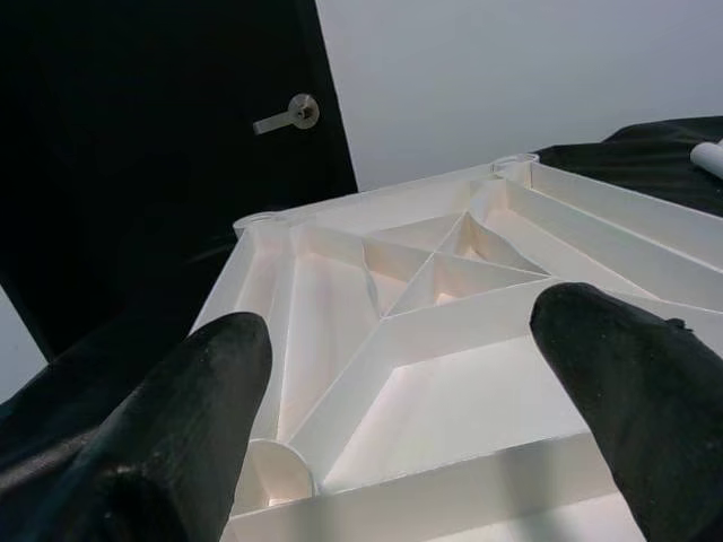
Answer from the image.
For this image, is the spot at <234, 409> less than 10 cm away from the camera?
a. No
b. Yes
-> b.
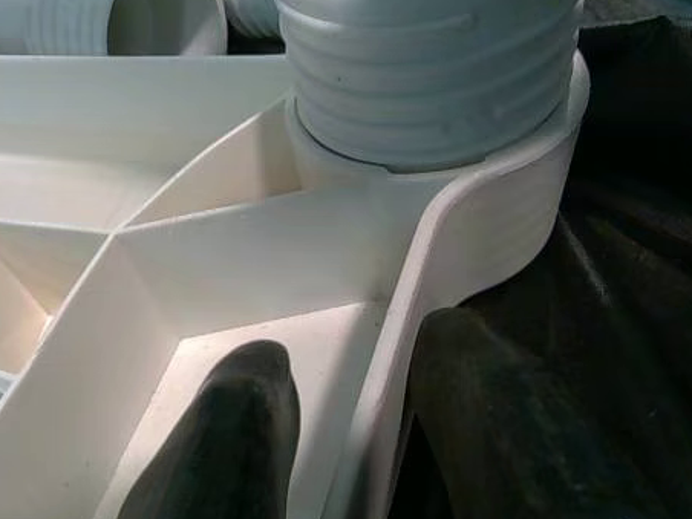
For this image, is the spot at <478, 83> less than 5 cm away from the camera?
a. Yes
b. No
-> b.
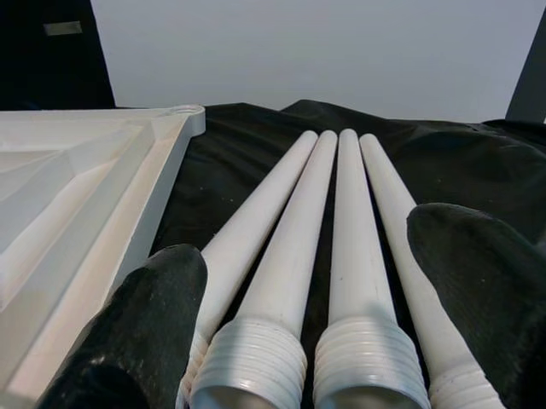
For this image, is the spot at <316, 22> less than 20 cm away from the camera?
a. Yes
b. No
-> b.
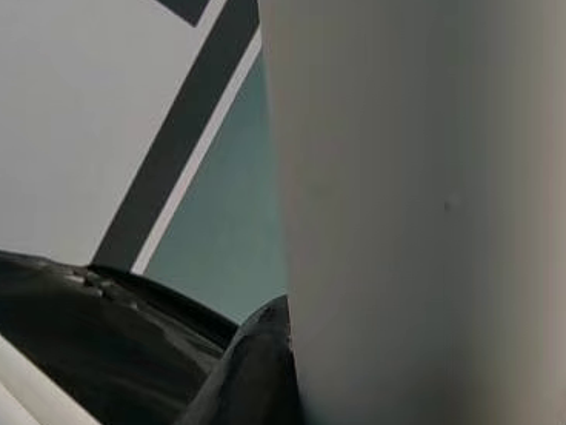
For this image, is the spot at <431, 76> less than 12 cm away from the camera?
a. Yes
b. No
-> a.
